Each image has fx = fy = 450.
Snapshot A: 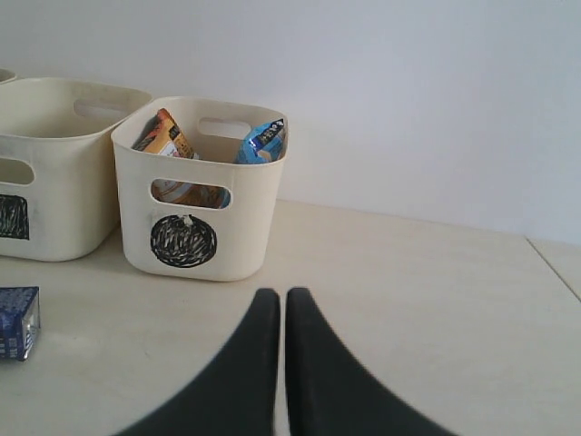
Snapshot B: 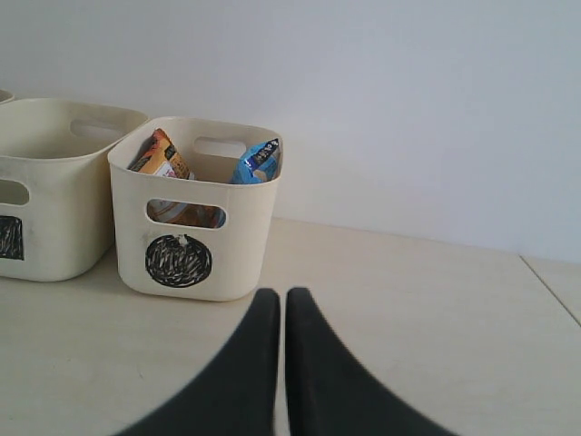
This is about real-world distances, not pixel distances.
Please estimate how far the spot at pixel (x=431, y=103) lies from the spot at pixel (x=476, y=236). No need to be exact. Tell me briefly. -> Looks like 23 cm.
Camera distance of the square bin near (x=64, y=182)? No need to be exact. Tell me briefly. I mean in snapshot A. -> Depth: 44 cm.
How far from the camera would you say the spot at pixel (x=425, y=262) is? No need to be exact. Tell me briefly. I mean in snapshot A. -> Roughly 59 cm.
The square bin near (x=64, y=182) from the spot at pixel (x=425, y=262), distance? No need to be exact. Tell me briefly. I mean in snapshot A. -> Approximately 44 cm.
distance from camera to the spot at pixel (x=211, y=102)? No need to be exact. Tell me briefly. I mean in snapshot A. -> 64 cm.
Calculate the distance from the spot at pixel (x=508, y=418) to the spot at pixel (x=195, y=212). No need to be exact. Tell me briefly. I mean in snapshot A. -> approx 33 cm
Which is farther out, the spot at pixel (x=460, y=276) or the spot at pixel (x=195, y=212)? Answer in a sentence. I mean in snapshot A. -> The spot at pixel (x=460, y=276) is more distant.
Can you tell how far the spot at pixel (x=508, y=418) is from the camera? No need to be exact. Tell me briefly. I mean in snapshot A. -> Roughly 37 cm from the viewpoint.
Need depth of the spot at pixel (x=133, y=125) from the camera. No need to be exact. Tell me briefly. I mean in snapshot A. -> 51 cm.
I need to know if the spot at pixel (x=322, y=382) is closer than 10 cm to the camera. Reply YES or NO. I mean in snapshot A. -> YES
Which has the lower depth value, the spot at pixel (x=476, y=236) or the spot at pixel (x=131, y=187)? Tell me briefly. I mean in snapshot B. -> Going with the spot at pixel (x=131, y=187).
